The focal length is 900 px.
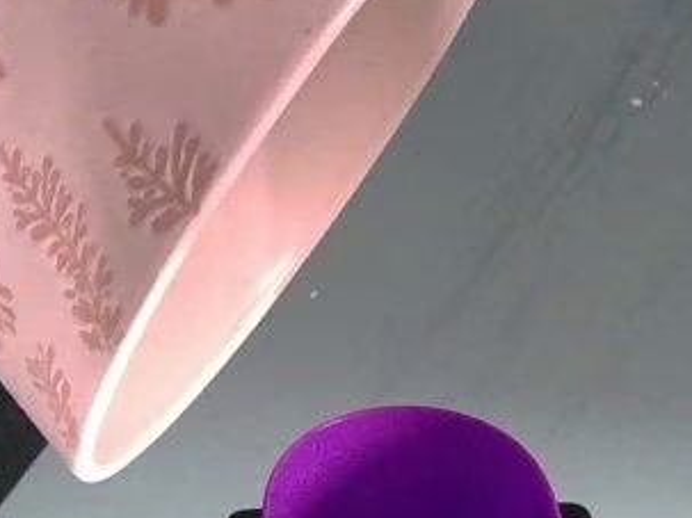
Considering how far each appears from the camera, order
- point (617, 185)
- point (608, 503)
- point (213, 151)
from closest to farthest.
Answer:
point (213, 151) < point (608, 503) < point (617, 185)

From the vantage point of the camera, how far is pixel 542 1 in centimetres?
83.7

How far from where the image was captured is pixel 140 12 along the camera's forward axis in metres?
0.11

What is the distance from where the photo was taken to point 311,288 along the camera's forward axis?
30.41 inches

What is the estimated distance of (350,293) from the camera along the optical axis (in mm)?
773

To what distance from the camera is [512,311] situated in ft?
2.56

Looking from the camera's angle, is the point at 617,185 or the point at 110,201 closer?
the point at 110,201

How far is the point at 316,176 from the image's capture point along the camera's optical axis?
225mm

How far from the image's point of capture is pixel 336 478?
0.16 metres

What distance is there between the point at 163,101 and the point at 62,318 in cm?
3.2

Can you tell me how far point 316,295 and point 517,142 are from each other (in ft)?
0.75

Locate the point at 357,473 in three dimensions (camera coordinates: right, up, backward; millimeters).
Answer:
(2, -38, -163)

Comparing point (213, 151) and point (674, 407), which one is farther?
point (674, 407)

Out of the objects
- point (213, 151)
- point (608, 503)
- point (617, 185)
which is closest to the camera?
point (213, 151)

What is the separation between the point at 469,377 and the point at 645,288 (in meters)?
0.18

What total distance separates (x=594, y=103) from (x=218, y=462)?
1.510 ft

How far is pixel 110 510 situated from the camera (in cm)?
73.0

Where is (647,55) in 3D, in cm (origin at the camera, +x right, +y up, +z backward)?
(28.3, 19.1, -83.4)

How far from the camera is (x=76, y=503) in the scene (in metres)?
0.73

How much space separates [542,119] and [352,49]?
24.82 inches

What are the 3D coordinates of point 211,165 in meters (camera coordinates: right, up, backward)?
(-0.015, 0.011, -0.103)

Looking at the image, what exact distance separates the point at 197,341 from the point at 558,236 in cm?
63.4
